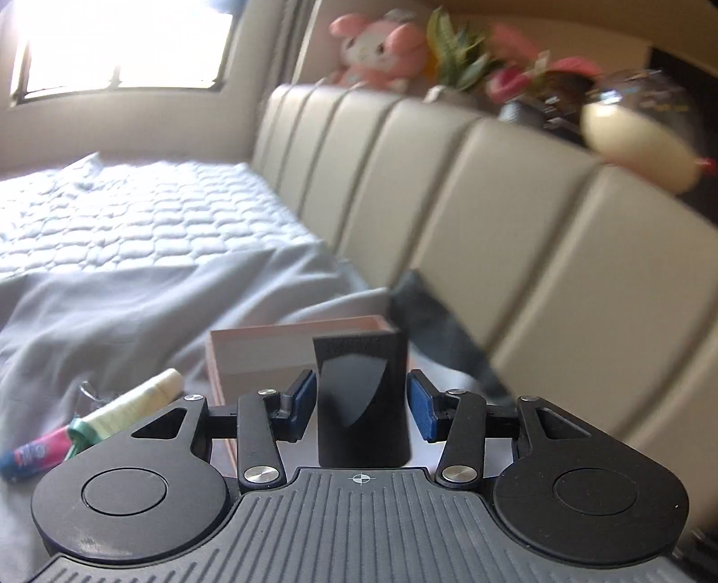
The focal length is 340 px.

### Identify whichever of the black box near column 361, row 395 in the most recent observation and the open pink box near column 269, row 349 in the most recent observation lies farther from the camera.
The open pink box.

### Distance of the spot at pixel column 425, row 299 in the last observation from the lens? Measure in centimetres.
About 44.0 cm.

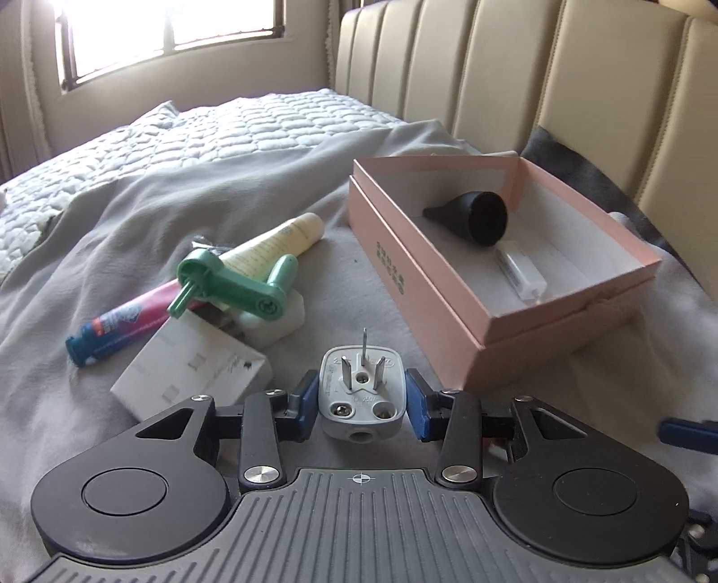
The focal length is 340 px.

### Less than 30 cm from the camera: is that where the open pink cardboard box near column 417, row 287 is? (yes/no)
Yes.

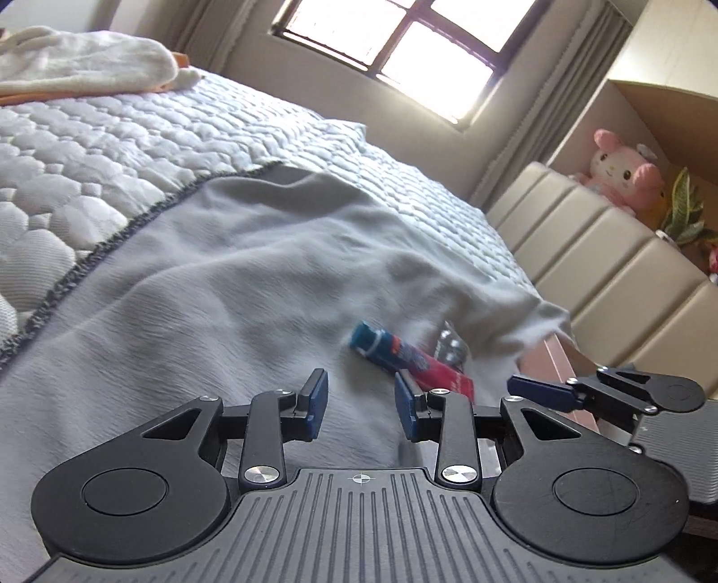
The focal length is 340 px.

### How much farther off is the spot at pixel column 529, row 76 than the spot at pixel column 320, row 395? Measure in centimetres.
About 145.6 cm.

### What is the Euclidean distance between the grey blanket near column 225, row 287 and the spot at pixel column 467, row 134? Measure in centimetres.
About 206.8 cm.

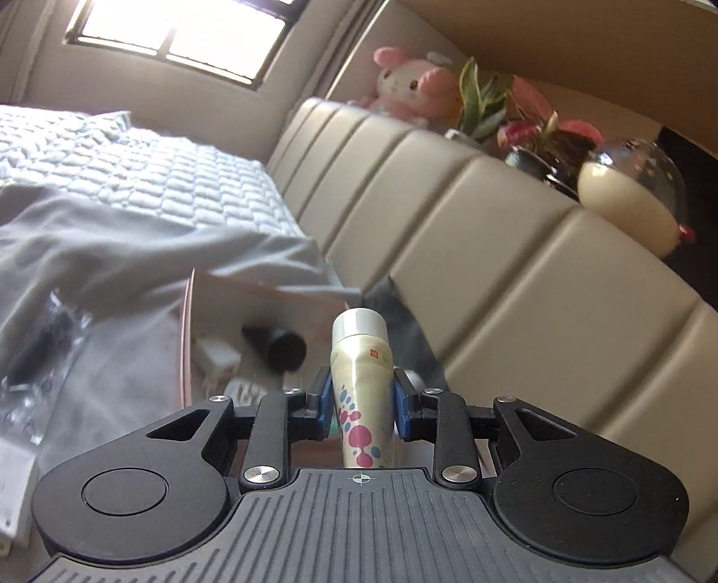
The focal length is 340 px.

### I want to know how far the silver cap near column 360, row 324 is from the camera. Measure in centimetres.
About 14.1 cm.

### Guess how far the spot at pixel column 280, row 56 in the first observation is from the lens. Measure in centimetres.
About 148.3 cm.

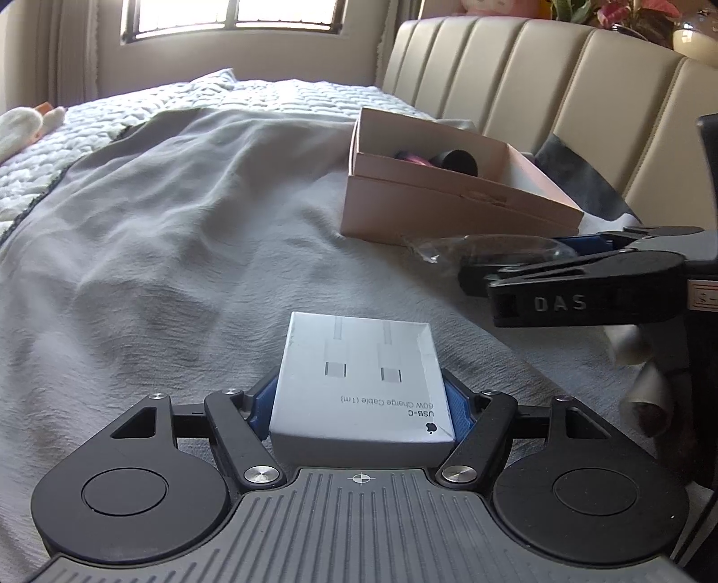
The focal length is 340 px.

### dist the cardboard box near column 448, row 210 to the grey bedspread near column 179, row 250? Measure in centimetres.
About 18.6 cm.

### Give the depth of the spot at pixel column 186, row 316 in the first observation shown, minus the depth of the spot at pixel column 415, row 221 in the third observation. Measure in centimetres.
-29.5 cm.

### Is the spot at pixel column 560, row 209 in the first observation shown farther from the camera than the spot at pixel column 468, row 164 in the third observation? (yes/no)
No.

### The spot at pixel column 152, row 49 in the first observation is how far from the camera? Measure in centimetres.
About 123.2 cm.

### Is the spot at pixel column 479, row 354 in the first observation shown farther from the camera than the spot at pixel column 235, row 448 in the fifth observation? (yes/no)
Yes.

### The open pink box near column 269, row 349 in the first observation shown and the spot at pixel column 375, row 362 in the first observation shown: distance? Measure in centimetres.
About 22.7 cm.

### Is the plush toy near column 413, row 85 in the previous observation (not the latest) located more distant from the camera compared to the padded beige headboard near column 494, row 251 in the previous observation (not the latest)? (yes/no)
Yes.

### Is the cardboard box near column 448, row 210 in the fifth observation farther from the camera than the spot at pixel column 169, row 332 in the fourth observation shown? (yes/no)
No.

